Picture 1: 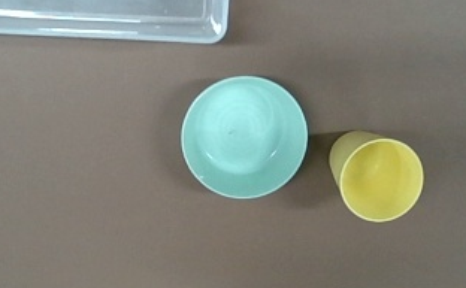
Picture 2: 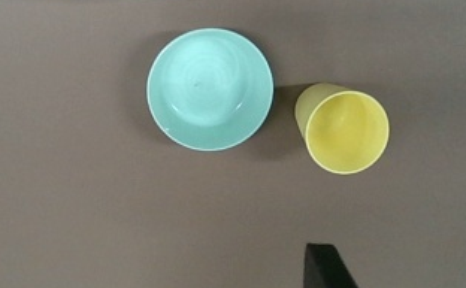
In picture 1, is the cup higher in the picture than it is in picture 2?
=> no
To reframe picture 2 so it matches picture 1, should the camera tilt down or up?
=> up
